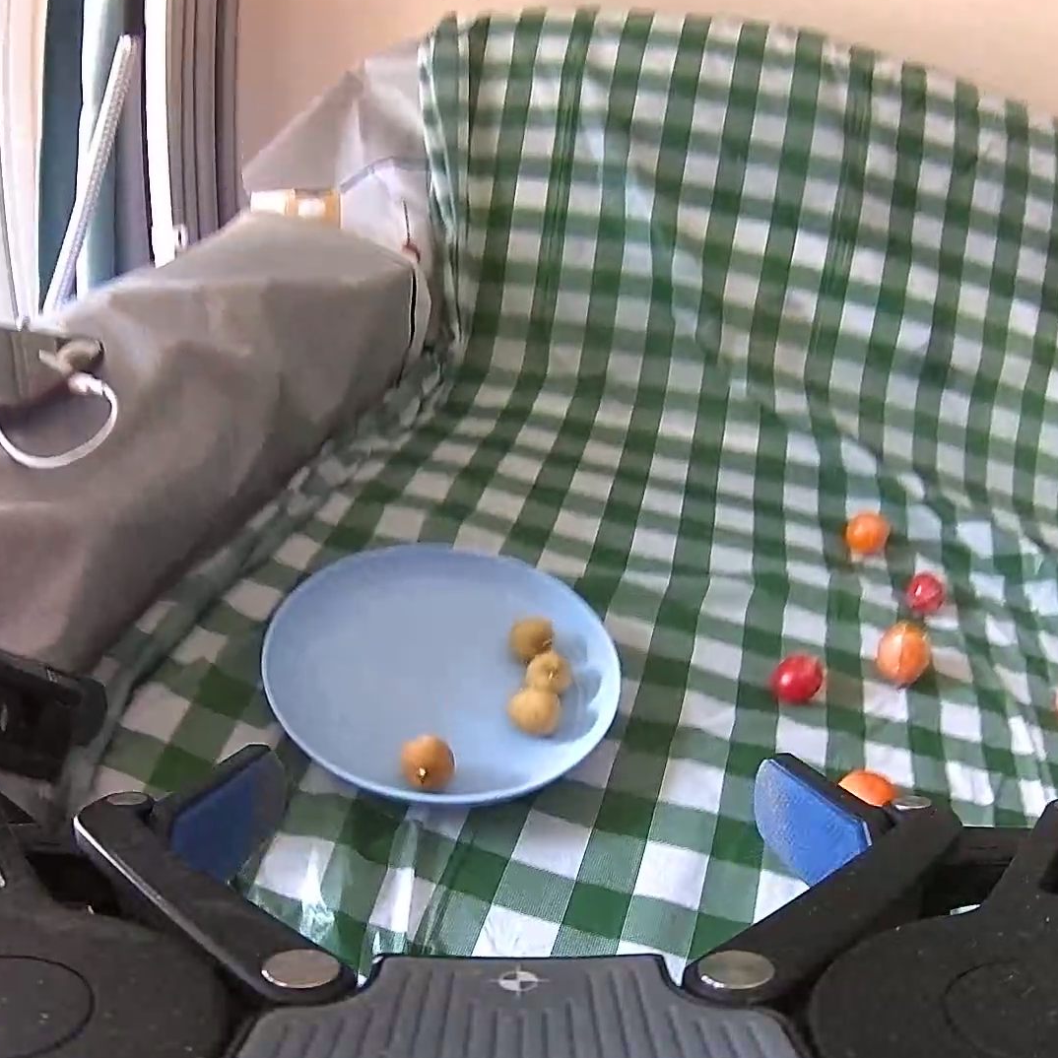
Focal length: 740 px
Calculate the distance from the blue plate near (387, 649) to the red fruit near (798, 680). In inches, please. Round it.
10 inches
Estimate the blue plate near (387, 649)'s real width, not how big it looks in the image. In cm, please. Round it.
20 centimetres
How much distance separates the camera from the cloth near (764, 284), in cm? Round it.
67 centimetres
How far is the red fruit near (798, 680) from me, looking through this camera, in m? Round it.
0.43 metres
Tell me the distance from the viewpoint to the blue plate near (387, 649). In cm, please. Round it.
43 centimetres
